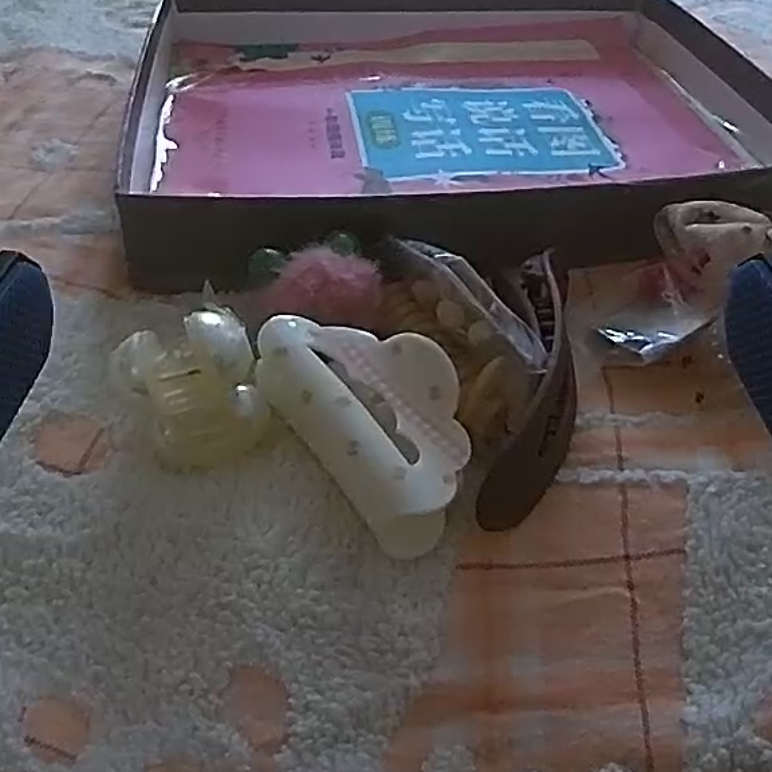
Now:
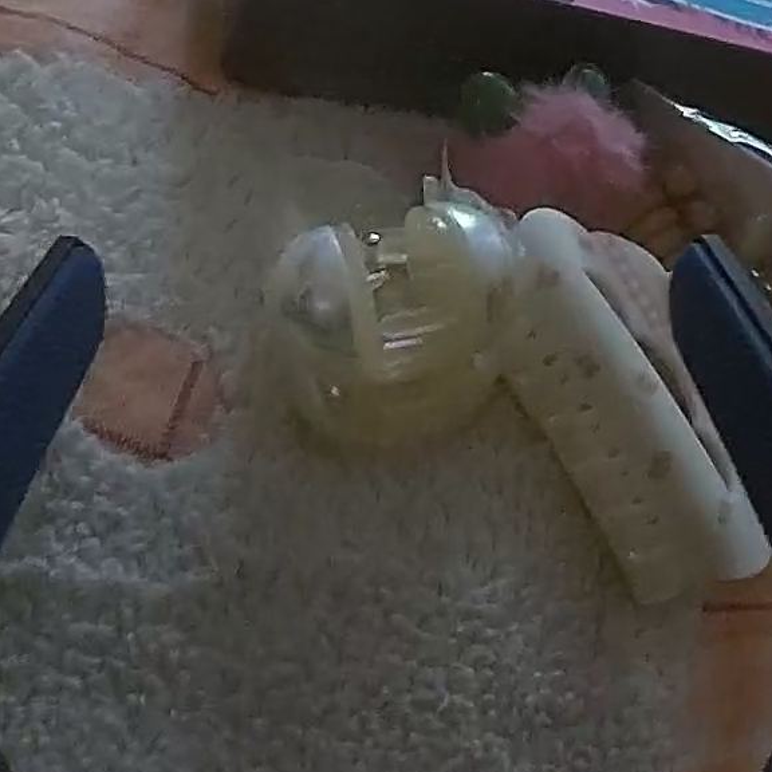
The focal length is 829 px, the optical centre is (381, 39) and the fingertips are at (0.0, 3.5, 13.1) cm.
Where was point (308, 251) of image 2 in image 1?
[125, 346]
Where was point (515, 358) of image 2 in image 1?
[282, 403]
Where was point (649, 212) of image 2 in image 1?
[399, 315]
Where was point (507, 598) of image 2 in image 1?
[277, 542]
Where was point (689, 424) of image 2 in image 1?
[380, 424]
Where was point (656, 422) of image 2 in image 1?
[347, 423]
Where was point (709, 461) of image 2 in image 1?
[393, 446]
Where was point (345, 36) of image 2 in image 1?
[201, 251]
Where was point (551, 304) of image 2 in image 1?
[284, 366]
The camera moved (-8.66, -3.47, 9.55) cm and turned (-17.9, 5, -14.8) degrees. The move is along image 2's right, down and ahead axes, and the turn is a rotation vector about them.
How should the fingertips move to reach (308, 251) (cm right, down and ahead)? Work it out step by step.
In image 1: (125, 346)
Lens distortion: too large to triangulate
Depth by eye ≈ 11.5 cm
Right of the camera = (x - centre x) × depth / focal length = (308 - 381) × 11.5 / 829 = -1.0 cm
Down from the camera = (y - centre y) × depth / focal length = (251 - 39) × 11.5 / 829 = 2.9 cm
Offset = (right, down, depth) - fingertips = (-1.0, 2.9, 11.5) - (0.0, 3.5, 13.1) = (-1.0, -0.6, -1.6) cm
Between the fingers? yes
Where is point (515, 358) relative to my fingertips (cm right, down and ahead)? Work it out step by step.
In image 1: (282, 403)
Lens distortion: too large to triangulate
Depth by eye ≈ 13.4 cm
Right of the camera ≈ 2.3 cm
Down from the camera ≈ 5.5 cm
Offset = (right, down, depth) - fingertips = (2.3, 5.5, 13.4) - (0.0, 3.5, 13.1) = (2.3, 2.0, 0.3) cm
Between the fingers? no
